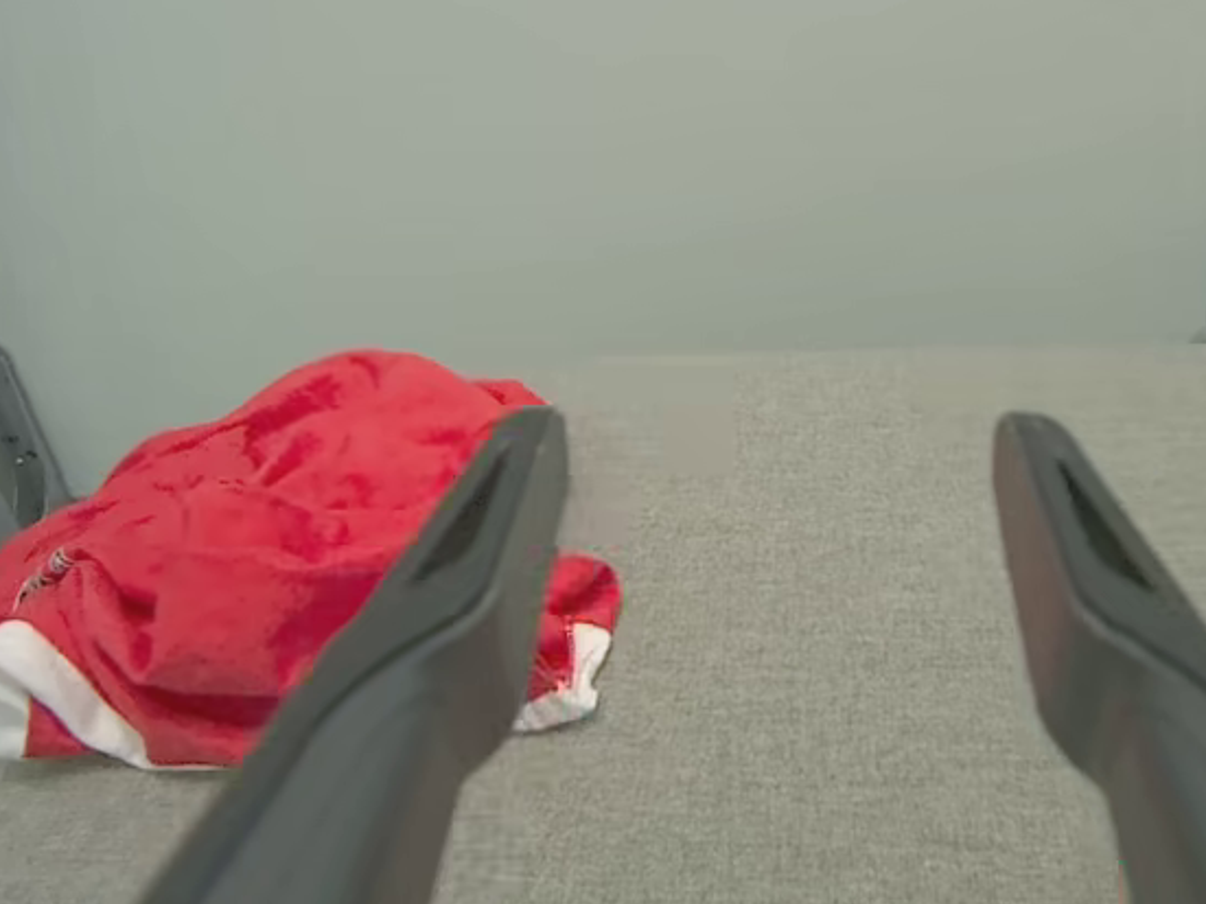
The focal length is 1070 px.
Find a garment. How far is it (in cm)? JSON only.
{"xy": [134, 633], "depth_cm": 27.6}
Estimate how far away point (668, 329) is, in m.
0.80
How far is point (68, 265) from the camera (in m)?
0.82
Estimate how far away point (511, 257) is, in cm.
78.2
